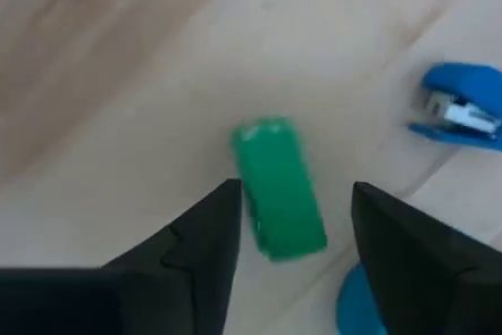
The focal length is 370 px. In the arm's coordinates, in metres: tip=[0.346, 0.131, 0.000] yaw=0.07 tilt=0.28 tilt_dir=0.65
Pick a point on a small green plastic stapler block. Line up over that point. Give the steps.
Small green plastic stapler block: at (279, 202)
Where the gripper would land: (299, 197)
Error right in the picture: about -0.008 m
Error up in the picture: about 0.002 m
Picture right, in the arm's axes = (cos(yaw), sin(yaw)) = (cos(0.07), sin(0.07)) = (0.998, 0.070)
Picture up, in the arm's axes = (-sin(yaw), cos(yaw)) = (-0.070, 0.998)
Move = error right * picture right + error up * picture up = -0.008 * (0.998, 0.070) + 0.002 * (-0.070, 0.998) = (-0.008, 0.001) m
Target = tip + move = (0.346, 0.131) + (-0.008, 0.001) = (0.338, 0.132) m
Length of the move = sqrt((-0.008)^2 + 0.001^2) = 0.008 m
Lined up to begin with (within 0.02 m)? 0.008 < 0.02, so yes
